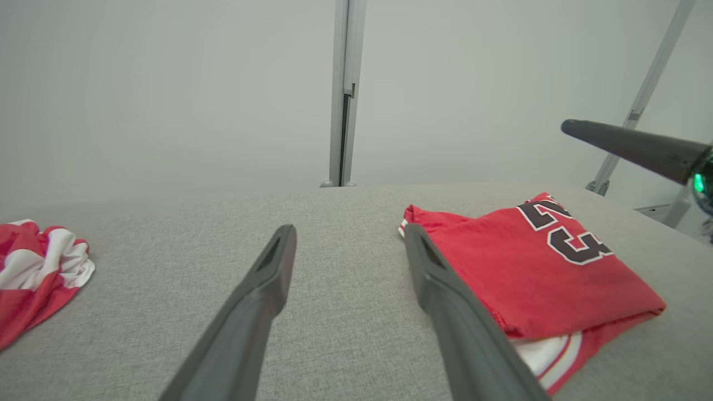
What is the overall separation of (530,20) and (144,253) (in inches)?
36.99

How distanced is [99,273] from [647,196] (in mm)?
1750

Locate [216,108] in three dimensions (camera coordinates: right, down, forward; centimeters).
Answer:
(-32.3, -24.5, 61.9)

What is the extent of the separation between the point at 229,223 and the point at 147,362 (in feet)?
0.574

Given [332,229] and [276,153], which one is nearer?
[332,229]

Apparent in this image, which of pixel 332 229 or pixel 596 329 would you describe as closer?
pixel 596 329

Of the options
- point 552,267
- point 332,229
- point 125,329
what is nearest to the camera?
point 125,329

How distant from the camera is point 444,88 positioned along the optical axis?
2.329 feet

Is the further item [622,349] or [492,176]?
[492,176]

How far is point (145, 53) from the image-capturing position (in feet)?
1.754

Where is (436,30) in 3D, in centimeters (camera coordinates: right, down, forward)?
(19.2, -44.1, 63.6)

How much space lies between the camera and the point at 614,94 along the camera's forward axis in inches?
32.51

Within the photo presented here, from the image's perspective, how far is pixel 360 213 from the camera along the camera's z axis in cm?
36.9

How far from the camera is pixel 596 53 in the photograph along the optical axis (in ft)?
2.437

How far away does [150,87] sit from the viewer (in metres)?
0.565

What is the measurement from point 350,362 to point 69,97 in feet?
2.555

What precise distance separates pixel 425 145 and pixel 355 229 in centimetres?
54.1

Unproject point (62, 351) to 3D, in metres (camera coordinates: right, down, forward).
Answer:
(-0.204, 0.095, 0.174)

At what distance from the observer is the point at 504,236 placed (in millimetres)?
272

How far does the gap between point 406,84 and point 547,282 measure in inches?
23.58

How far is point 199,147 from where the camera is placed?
0.652 m

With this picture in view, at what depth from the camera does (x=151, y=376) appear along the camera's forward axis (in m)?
0.168

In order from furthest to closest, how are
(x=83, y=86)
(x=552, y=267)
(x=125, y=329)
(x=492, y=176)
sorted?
1. (x=492, y=176)
2. (x=83, y=86)
3. (x=552, y=267)
4. (x=125, y=329)
